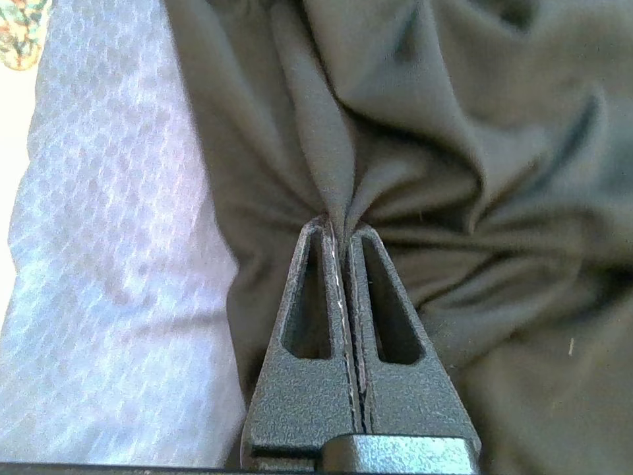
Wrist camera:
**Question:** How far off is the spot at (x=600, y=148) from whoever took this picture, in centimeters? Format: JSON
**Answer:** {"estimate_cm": 15}

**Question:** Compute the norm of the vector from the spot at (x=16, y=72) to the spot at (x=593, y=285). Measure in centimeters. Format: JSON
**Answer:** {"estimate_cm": 99}

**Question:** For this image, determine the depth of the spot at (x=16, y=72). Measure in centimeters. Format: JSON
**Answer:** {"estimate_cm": 80}

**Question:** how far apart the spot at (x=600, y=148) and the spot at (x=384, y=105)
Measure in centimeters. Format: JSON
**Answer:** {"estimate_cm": 8}

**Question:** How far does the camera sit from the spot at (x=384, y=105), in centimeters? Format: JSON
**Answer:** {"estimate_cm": 14}

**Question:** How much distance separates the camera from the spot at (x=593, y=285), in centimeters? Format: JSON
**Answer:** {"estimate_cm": 15}

